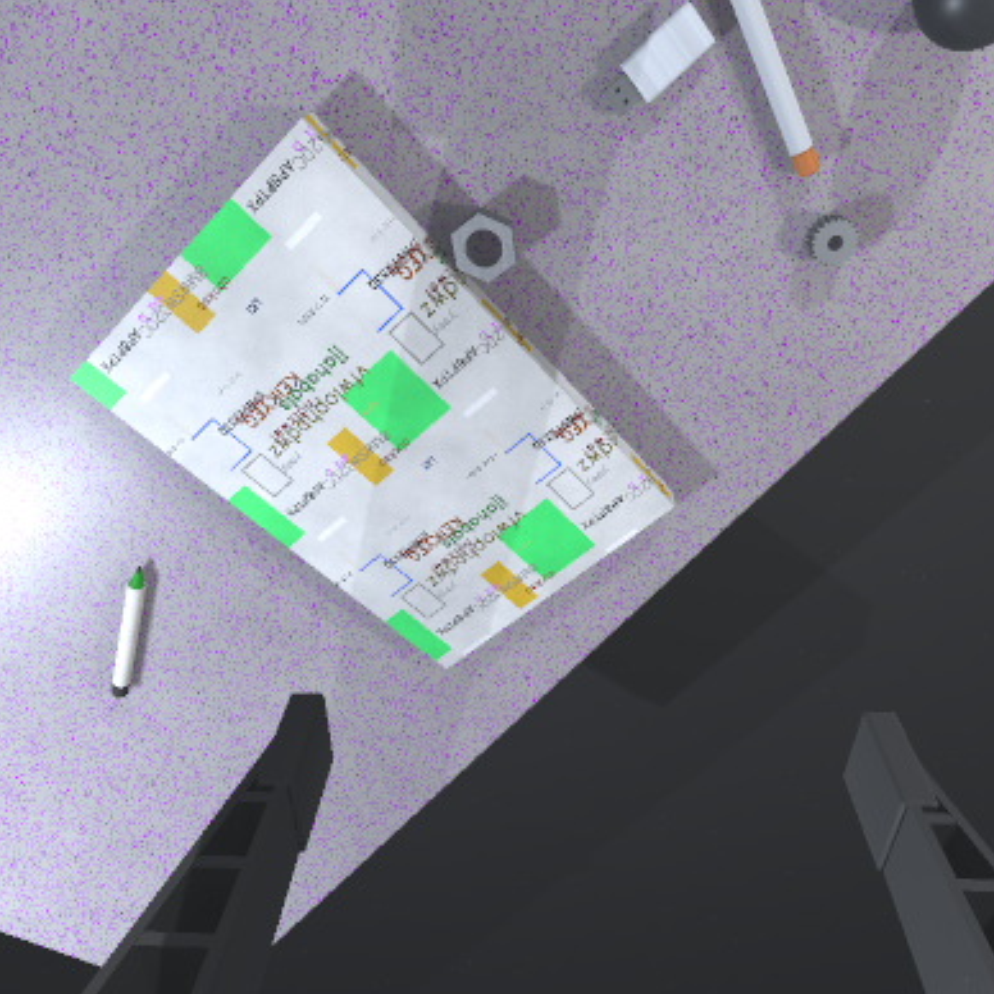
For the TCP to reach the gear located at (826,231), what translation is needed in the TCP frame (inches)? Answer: 4.3 inches right, 1.3 inches up, 9.9 inches forward
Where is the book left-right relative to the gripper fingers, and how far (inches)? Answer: 3.7 inches left
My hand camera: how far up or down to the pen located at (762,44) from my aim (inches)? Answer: 4.1 inches up
